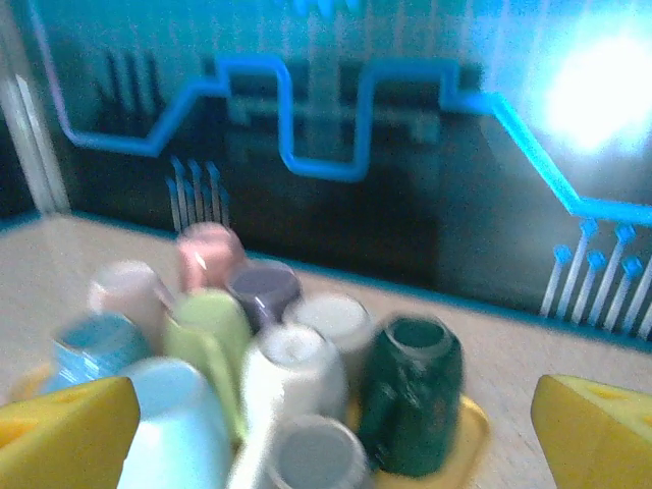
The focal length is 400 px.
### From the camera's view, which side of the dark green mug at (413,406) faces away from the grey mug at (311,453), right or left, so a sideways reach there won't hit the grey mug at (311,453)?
Right

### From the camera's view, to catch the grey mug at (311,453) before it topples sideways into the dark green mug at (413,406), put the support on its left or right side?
Right

